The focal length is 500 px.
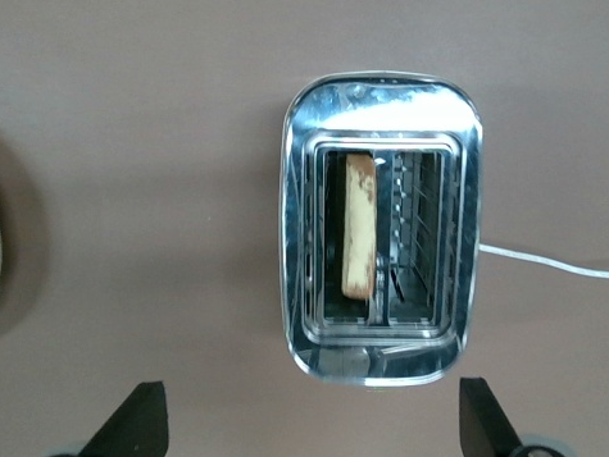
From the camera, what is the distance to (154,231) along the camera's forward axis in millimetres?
584

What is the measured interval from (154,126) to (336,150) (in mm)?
258

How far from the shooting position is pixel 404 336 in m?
0.40

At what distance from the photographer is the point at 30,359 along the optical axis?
0.63m

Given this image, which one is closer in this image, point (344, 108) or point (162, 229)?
point (344, 108)

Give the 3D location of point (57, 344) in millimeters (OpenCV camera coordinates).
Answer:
(-295, 139, 623)

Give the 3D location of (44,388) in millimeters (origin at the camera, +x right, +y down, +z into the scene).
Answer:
(-315, 194, 637)

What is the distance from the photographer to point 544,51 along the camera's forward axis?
50.8 centimetres

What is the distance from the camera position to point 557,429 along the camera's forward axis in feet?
1.98

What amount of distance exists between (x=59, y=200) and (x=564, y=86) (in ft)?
1.90

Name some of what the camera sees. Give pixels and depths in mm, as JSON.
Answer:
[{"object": "toast", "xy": [362, 227], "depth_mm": 361}, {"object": "toaster", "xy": [380, 245], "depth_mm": 387}]

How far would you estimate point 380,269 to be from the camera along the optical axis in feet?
1.29

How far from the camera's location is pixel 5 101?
563 mm

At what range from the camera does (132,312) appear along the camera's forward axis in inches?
23.91

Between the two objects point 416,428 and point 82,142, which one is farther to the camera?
point 416,428

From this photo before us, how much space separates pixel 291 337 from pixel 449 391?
0.29 m

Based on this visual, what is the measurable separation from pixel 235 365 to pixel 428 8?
465 millimetres

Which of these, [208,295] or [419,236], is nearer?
[419,236]
